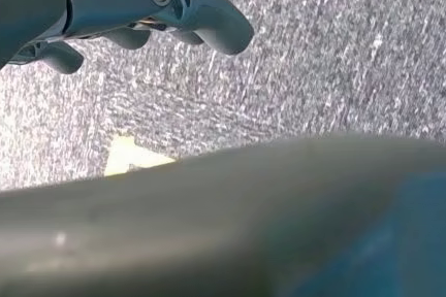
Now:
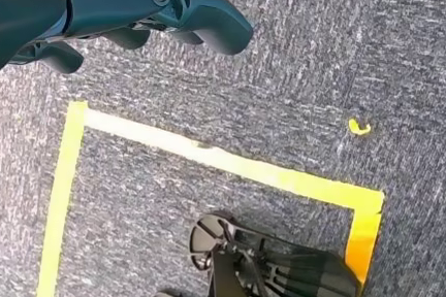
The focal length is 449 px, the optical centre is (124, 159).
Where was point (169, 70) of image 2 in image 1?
[228, 114]
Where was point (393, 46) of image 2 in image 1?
out of view
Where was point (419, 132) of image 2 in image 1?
out of view
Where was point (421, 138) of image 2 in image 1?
out of view
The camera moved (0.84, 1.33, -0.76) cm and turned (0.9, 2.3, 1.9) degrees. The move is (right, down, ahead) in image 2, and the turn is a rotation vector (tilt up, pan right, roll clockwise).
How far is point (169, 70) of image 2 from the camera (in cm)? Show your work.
Match in image 1: (228, 114)
Lens distortion: small
With the camera's turn undone = (228, 114) rotated by (-0.9, -2.3, -1.9) degrees = (208, 118)
Disparity in y = 118 - 70 = 48 px
Pixels from centre = 118 - 159 = -41 px
Depth = (focal length * move down - pixels from centre * move ahead) / disparity = (449 * 1.33 - (-41) * (-0.76)) / 48 = (597.17 - 31.16) / 48 = 566.01 / 48 = 11.8 cm
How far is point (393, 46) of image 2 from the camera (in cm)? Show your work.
Match in image 1: out of view, so can't triangulate
Estimated depth: about 8.7 cm
